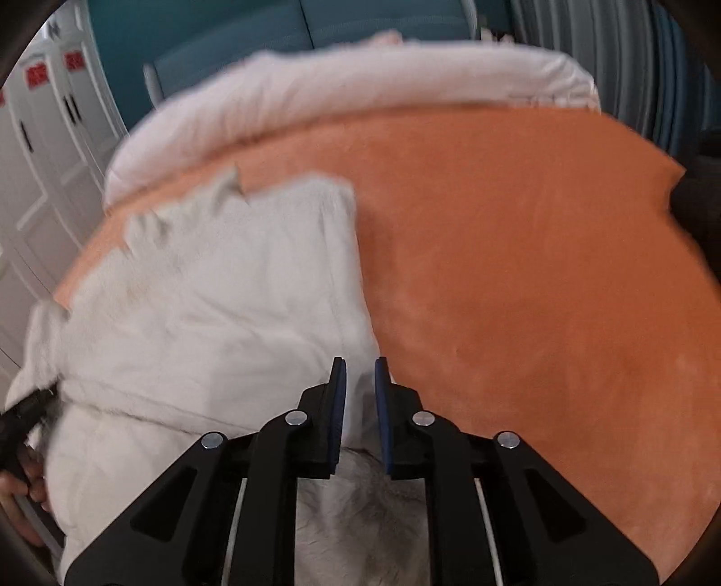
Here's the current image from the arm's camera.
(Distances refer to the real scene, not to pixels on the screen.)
**Question:** I'm wondering how far the point at <316, 344> is from the point at <389, 76>. No need to be exact. Don't use digits.
**Answer:** sixty-one centimetres

**Question:** The point at <255, 235> closer than 10 centimetres to the lens? Reply YES or NO.
**Answer:** NO

**Question:** Give the depth of the point at <316, 344> relative to the camera. No need to be exact. Don't use digits.
**Answer:** fourteen centimetres

**Question:** How far back from the point at <357, 324> is the point at <543, 264> along the optical axis? No need to be exact. Don't use digits.
**Answer:** four centimetres

**Question:** Could you tell me how far apart the point at <543, 264> and the point at <357, 324> really are? No need to be exact. Don't use digits.
**Answer:** sixteen centimetres

**Question:** Need depth of the point at <518, 386> from the camera. No need to be exact. Don't use digits.
**Answer:** thirteen centimetres

**Question:** Can you tell me which is farther away, the point at <389, 76> or the point at <249, 217>?
**Answer:** the point at <389, 76>

